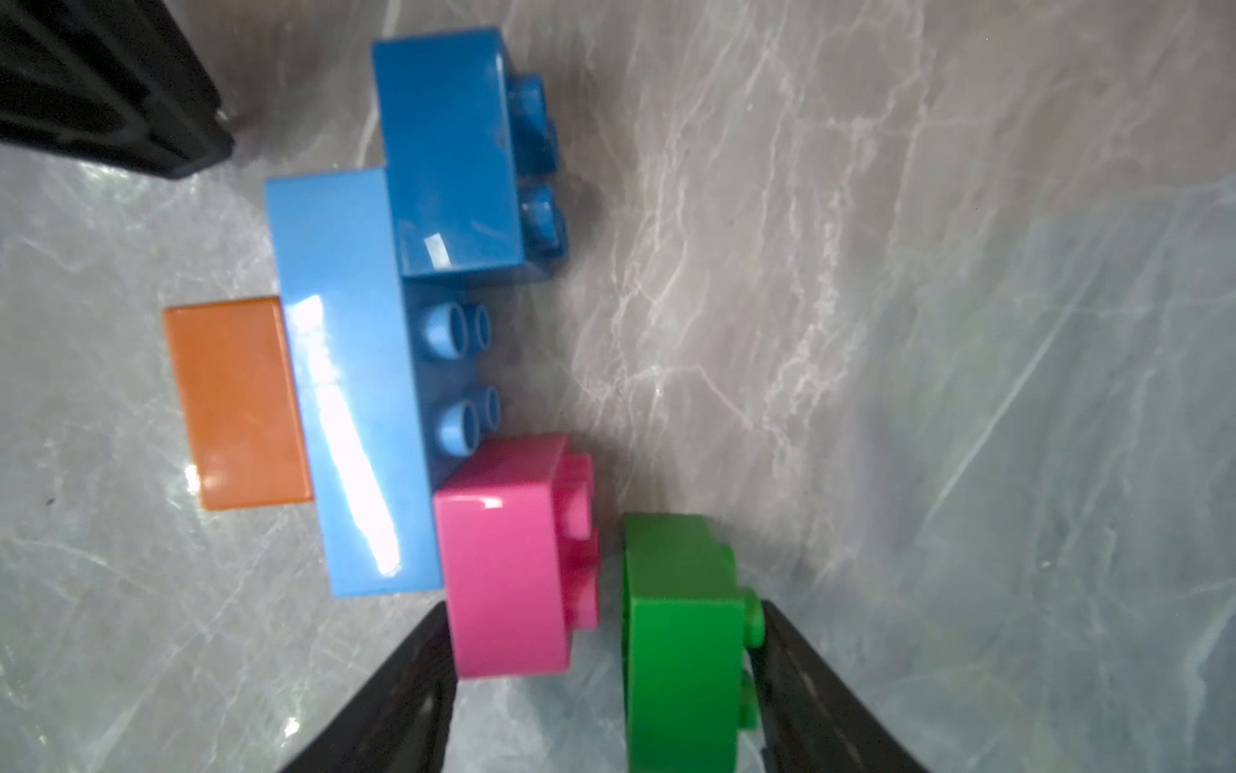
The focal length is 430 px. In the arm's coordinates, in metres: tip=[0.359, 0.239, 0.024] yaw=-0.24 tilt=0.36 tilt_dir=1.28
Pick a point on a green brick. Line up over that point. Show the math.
Green brick: pixel (678, 635)
Spot straight below the gripper: (607, 624)
Offset right in the image ≈ 0.011 m
Offset up in the image ≈ 0.013 m (as if seen from straight overhead; perspective puts the point's pixel below the landing spot)
Image right, in the arm's axes = (cos(yaw), sin(yaw)) = (cos(-0.24), sin(-0.24)) = (0.971, -0.238)
Image up, in the arm's axes = (-sin(yaw), cos(yaw)) = (0.238, 0.971)
Move = offset right · image right + offset up · image up = 0.011 · (0.971, -0.238) + 0.013 · (0.238, 0.971) = (0.014, 0.010) m
Goal = tip + move = (0.359, 0.239) + (0.014, 0.010) = (0.373, 0.249) m
Length of the move = √(0.014² + 0.010²) = 0.017 m
Already lined up (within 0.02 m)? 0.017 < 0.02, so yes
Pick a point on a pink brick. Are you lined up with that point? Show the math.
Pink brick: pixel (508, 555)
Spot straight below the gripper: (607, 624)
Offset right in the image ≈ -0.018 m
Offset up in the image ≈ 0.026 m
Image right, in the arm's axes = (cos(yaw), sin(yaw)) = (cos(-0.24), sin(-0.24)) = (0.971, -0.238)
Image up, in the arm's axes = (-sin(yaw), cos(yaw)) = (0.238, 0.971)
Move = offset right · image right + offset up · image up = -0.018 · (0.971, -0.238) + 0.026 · (0.238, 0.971) = (-0.011, 0.030) m
Goal = tip + move = (0.359, 0.239) + (-0.011, 0.030) = (0.348, 0.269) m
Length of the move = √((-0.011)² + 0.030²) = 0.032 m
Lined up (within 0.02 m)? 0.032 ≥ 0.02, so no
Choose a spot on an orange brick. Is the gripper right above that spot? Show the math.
Orange brick: pixel (237, 402)
Spot straight below the gripper: (607, 624)
Offset right in the image ≈ -0.061 m
Offset up in the image ≈ 0.049 m
Image right, in the arm's axes = (cos(yaw), sin(yaw)) = (cos(-0.24), sin(-0.24)) = (0.971, -0.238)
Image up, in the arm's axes = (-sin(yaw), cos(yaw)) = (0.238, 0.971)
Move = offset right · image right + offset up · image up = -0.061 · (0.971, -0.238) + 0.049 · (0.238, 0.971) = (-0.048, 0.062) m
Goal = tip + move = (0.359, 0.239) + (-0.048, 0.062) = (0.311, 0.301) m
Length of the move = √((-0.048)² + 0.062²) = 0.078 m
Lined up (within 0.02 m)? 0.078 ≥ 0.02, so no
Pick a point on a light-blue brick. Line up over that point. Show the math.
Light-blue brick: pixel (348, 381)
Spot straight below the gripper: (607, 624)
Offset right in the image ≈ -0.043 m
Offset up in the image ≈ 0.052 m
Image right, in the arm's axes = (cos(yaw), sin(yaw)) = (cos(-0.24), sin(-0.24)) = (0.971, -0.238)
Image up, in the arm's axes = (-sin(yaw), cos(yaw)) = (0.238, 0.971)
Move = offset right · image right + offset up · image up = -0.043 · (0.971, -0.238) + 0.052 · (0.238, 0.971) = (-0.029, 0.061) m
Goal = tip + move = (0.359, 0.239) + (-0.029, 0.061) = (0.330, 0.300) m
Length of the move = √((-0.029)² + 0.061²) = 0.068 m
Already lined up (within 0.02 m)? 0.068 ≥ 0.02, so no
